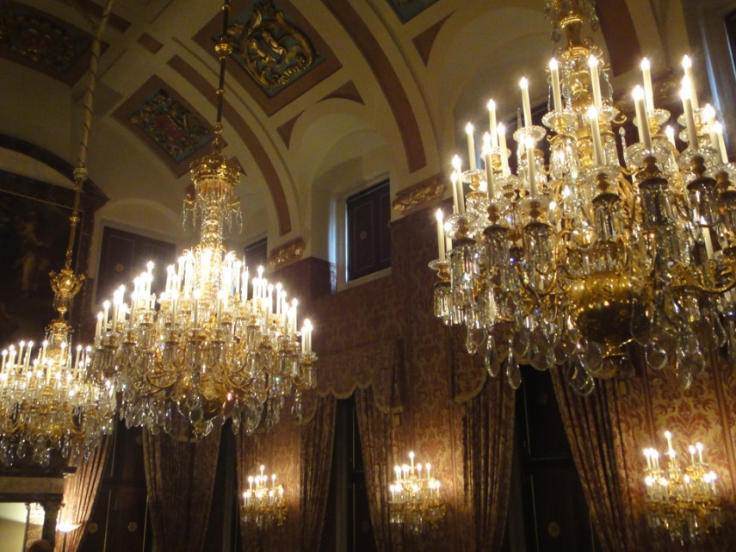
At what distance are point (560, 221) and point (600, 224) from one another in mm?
565

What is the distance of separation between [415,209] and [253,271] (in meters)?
3.84

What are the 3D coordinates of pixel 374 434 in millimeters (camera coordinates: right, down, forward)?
(67, 1806, 7878)

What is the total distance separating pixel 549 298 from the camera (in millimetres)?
3670

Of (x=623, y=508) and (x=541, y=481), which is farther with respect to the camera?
(x=541, y=481)

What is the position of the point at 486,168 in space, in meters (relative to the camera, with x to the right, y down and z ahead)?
(0.66, -0.60, 3.88)

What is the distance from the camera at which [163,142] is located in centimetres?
1104

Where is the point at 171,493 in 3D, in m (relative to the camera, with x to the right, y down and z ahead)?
(-2.83, 3.13, 9.88)

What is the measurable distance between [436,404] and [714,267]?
4172mm

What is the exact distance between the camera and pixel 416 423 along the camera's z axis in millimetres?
7439

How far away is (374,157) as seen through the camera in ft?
31.6

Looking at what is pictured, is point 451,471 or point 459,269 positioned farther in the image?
point 451,471

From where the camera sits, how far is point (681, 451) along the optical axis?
5.39 meters

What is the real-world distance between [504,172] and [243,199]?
26.0 ft

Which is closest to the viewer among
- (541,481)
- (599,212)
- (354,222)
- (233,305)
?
(599,212)

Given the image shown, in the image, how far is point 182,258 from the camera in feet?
18.5

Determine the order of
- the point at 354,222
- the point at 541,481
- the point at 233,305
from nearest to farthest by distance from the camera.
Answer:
the point at 233,305
the point at 541,481
the point at 354,222

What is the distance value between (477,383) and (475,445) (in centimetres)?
60

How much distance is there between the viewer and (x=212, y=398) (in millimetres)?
5042

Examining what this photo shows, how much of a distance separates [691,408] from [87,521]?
771 centimetres

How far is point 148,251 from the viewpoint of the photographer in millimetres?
10957

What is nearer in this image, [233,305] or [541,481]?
[233,305]

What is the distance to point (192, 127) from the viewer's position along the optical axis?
10568 mm
